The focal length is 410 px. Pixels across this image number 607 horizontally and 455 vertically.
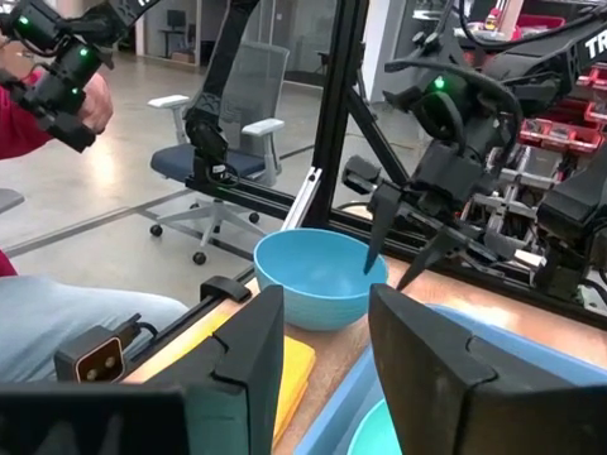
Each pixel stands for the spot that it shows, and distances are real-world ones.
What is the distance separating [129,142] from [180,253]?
2.158 metres

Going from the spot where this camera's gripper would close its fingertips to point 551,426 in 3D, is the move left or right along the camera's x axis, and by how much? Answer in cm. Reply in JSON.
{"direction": "right", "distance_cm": 2.1}

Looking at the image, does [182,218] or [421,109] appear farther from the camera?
[182,218]

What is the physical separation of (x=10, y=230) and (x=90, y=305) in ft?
6.338

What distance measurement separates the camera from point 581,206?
51.4 centimetres

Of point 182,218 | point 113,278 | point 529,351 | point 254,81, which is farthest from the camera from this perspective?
point 182,218

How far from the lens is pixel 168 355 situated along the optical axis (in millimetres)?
398

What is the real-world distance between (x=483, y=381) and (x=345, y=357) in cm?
38.9

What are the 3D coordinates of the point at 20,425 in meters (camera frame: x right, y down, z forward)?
(-0.025, 0.018, 0.035)

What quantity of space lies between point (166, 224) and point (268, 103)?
3.119 feet

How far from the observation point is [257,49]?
213.7 cm

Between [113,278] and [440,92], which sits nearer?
[440,92]

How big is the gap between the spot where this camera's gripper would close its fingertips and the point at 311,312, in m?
0.302

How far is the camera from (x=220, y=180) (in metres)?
0.779

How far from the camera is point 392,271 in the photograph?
1.997ft

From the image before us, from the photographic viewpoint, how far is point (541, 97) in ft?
1.348

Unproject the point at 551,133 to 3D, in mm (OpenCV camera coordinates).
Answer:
(1194, -453, 2013)

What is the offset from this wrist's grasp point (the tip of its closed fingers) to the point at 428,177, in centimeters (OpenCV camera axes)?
(10.6, -6.4, 26.3)

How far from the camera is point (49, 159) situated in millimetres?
3148

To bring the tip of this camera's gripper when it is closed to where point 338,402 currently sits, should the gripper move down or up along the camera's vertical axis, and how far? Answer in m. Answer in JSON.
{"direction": "down", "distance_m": 0.130}

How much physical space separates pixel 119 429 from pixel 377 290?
76mm

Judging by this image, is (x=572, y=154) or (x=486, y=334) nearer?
(x=486, y=334)

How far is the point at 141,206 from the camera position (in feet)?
8.575

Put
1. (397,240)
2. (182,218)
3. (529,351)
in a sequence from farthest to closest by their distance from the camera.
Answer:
(182,218)
(397,240)
(529,351)

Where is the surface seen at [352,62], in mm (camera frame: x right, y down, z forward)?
(67, -230, 574)

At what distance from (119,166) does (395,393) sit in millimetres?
3512

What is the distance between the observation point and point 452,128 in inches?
15.65
